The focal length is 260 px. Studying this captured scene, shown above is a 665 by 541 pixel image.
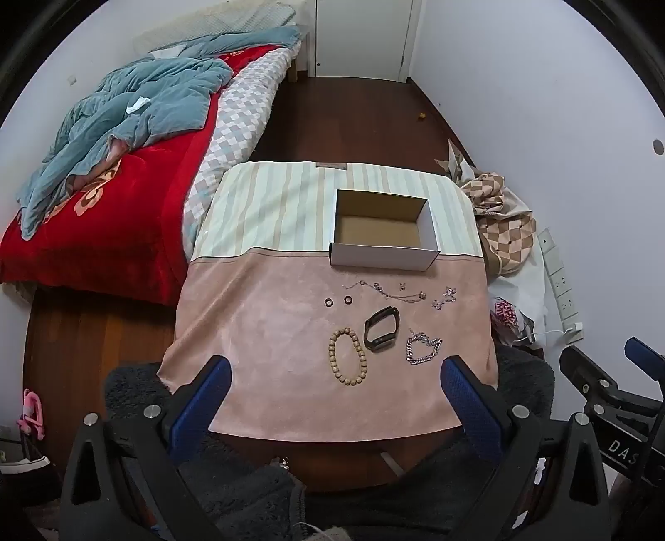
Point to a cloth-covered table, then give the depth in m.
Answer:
[258, 333], 0.393 m

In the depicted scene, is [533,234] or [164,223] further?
[533,234]

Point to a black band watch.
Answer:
[382,328]

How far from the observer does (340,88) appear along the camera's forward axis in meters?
1.693

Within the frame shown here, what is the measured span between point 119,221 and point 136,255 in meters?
0.099

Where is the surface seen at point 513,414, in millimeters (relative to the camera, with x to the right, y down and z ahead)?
(61, 45, 62)

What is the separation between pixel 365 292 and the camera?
0.433 meters

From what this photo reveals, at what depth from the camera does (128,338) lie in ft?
2.604

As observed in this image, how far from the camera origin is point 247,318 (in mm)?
401

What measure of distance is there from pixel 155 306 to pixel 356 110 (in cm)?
171.3

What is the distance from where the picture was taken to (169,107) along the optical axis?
521 millimetres

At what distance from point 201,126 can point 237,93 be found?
286 millimetres

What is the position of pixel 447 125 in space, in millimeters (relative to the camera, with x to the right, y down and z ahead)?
(776, -1077, 1386)

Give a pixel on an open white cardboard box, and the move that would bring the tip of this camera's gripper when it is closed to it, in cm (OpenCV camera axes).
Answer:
(384, 259), offset (8.5, -7.3, 30.0)

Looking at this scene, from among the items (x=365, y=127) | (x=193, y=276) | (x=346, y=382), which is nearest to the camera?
(x=346, y=382)

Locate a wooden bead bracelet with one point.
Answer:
(347, 356)

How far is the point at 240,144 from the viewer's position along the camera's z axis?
609 mm

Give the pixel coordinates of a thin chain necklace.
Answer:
(380, 289)

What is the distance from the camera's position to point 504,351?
460mm

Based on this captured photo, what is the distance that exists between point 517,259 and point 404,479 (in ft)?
2.599

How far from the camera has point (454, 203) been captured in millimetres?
529

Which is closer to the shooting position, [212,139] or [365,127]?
[212,139]

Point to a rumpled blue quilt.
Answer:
(137, 112)
